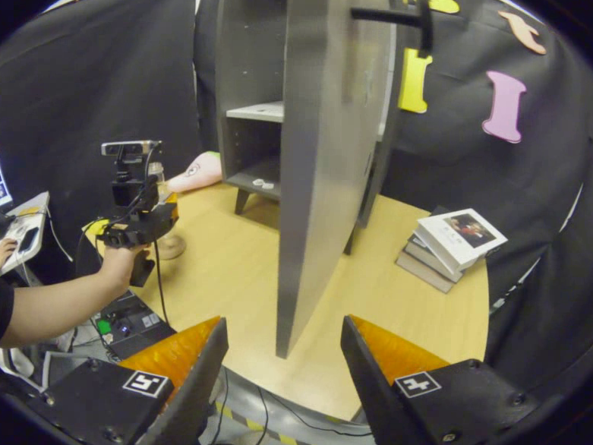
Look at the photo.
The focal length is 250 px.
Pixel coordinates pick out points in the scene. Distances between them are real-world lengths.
Prompt: How far is point (119, 312) located from point (430, 191)?
Response: That's roughly 115.3 centimetres.

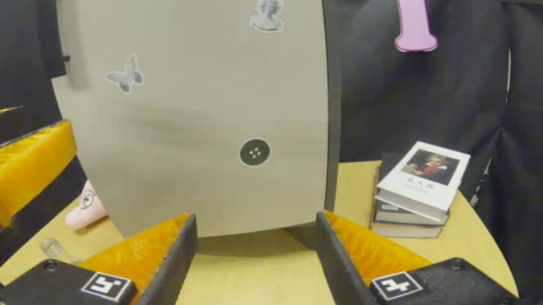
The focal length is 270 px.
Prompt: How far is the pink toy near (85, 209) located from point (398, 25)?
Response: That's roughly 108.8 centimetres.

